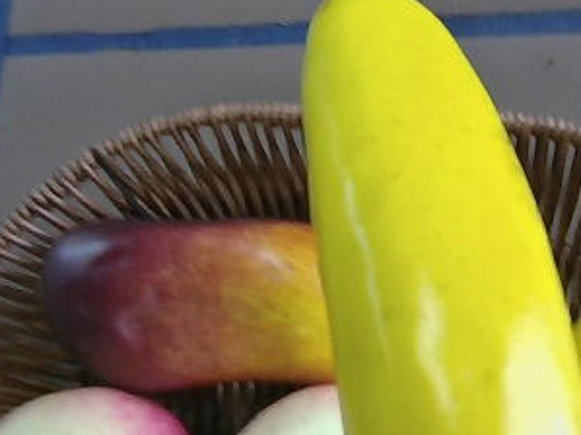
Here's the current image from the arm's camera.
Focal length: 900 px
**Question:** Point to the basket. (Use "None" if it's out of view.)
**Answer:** (0, 315)

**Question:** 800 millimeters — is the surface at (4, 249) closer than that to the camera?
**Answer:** yes

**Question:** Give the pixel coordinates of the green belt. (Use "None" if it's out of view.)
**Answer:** None

